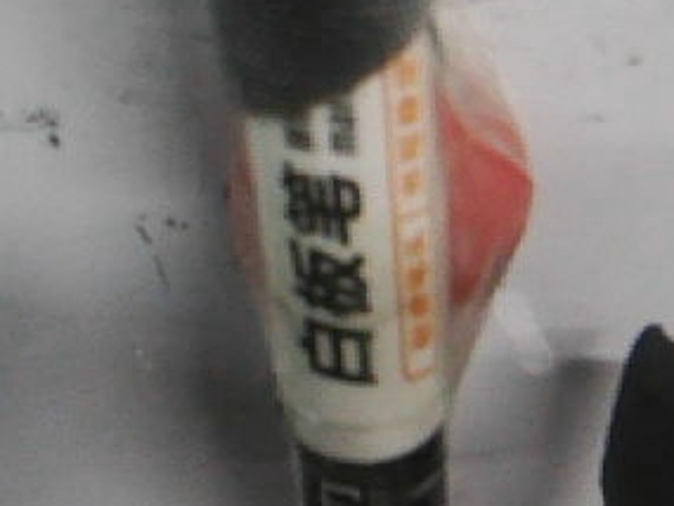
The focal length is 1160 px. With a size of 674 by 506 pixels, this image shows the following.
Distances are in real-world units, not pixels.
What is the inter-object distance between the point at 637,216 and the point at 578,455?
3.3 centimetres

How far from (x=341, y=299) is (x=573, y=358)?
0.153ft

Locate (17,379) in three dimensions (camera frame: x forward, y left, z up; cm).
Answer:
(13.4, 3.7, -1.5)

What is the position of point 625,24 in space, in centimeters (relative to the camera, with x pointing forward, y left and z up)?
(11.1, -2.8, 2.2)

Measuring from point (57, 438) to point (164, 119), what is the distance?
45mm

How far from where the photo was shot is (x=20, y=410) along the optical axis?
13.7 cm

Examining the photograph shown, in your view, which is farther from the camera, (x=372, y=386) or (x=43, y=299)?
(x=43, y=299)

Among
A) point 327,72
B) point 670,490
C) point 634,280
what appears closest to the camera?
point 327,72

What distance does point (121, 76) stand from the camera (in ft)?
0.374

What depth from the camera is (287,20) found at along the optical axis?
0.082 metres

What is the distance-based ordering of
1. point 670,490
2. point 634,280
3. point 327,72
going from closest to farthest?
point 327,72 < point 670,490 < point 634,280

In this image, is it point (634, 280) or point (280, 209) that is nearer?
point (280, 209)

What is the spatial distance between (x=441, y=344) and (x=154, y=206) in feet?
0.120

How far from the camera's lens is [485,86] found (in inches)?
4.36

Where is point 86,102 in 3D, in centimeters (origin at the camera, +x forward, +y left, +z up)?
(11.5, 2.5, 1.5)

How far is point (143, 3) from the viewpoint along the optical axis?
0.360ft

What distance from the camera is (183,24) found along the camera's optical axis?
11.1 cm

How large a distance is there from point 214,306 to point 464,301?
0.111ft

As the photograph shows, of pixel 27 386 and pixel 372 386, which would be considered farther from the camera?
pixel 27 386

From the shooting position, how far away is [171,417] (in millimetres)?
137

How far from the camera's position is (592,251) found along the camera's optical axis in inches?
4.94

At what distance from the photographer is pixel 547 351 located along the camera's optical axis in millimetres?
133
